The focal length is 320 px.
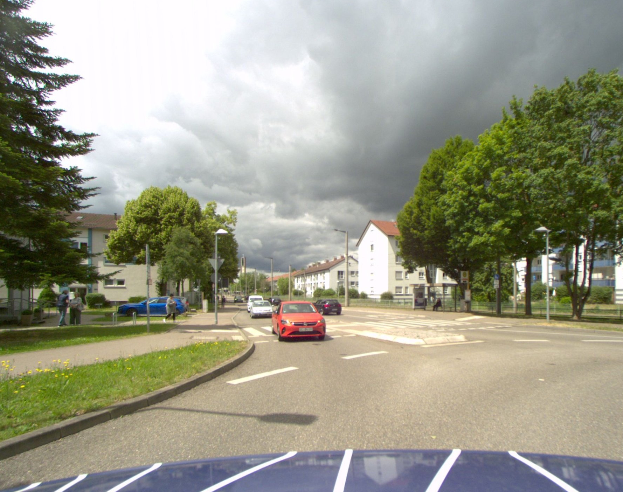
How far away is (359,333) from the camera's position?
13438 millimetres

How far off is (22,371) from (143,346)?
3062 millimetres

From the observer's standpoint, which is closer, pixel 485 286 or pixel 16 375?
pixel 16 375

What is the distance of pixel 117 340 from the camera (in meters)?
11.4

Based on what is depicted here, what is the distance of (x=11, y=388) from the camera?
5.32 meters

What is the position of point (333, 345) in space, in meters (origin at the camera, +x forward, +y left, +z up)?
(10.77, -0.84, -3.48)

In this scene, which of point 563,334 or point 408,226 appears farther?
point 408,226

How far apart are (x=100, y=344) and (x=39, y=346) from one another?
178 cm

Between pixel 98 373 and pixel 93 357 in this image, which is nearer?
pixel 98 373

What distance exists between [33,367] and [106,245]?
37.9 m

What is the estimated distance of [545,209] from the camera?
1716cm

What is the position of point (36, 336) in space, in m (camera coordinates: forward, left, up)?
(13.70, 10.75, -3.69)

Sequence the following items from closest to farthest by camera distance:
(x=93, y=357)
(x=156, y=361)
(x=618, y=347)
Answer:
(x=156, y=361), (x=93, y=357), (x=618, y=347)

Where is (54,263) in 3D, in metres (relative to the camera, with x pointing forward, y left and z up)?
(11.96, 8.54, -0.69)

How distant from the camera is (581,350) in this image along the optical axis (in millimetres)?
8665

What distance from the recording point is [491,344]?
9.96 m

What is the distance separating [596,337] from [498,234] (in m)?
8.08

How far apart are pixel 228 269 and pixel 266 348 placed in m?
45.5

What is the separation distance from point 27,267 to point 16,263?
773mm

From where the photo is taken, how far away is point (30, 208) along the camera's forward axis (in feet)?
44.7

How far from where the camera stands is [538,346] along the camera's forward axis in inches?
375

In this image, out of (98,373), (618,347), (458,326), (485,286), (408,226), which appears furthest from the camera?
(485,286)

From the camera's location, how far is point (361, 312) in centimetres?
2938
